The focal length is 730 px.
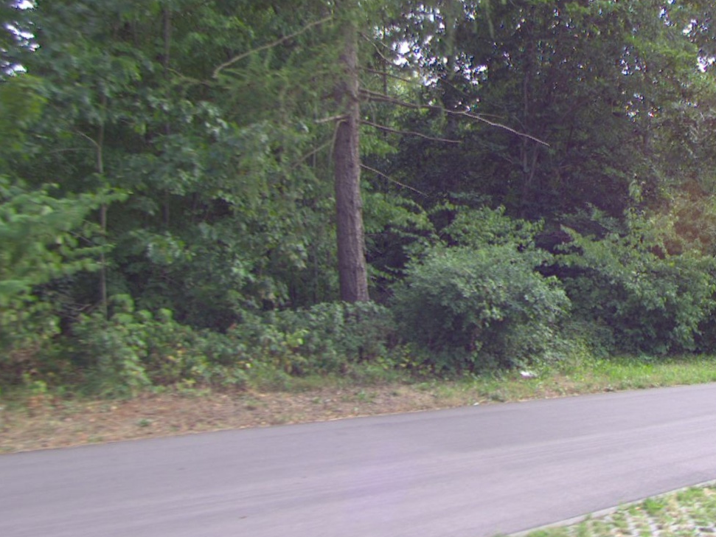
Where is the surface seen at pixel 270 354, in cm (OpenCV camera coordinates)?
(-114, 111, 1008)

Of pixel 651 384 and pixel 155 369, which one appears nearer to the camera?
pixel 155 369

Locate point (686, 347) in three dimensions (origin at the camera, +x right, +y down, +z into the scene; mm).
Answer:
(7273, 1662, 15289)

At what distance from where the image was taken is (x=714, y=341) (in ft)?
51.3

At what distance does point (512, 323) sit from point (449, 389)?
2278mm

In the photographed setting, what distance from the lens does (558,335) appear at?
47.3 feet

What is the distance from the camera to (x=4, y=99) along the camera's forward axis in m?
8.34

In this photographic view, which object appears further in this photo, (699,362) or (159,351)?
(699,362)

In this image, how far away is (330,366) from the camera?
32.5ft

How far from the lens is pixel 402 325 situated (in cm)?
1215

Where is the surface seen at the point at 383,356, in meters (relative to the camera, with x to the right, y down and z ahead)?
(0.38, 1.21, 10.46)

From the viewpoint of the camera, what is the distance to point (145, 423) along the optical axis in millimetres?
7598

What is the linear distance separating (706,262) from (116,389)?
12074 mm

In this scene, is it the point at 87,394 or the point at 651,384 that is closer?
the point at 87,394

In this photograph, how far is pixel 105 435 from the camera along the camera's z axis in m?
7.12

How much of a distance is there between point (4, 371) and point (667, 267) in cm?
1182

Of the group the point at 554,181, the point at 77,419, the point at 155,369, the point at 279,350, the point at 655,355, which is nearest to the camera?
the point at 77,419

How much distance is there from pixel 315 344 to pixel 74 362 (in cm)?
294

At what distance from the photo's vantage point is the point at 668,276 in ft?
46.8

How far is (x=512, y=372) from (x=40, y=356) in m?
6.40

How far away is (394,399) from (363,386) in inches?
28.4

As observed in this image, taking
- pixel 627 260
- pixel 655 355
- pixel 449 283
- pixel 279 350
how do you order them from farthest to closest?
pixel 627 260 → pixel 655 355 → pixel 449 283 → pixel 279 350

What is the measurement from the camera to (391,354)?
10531mm
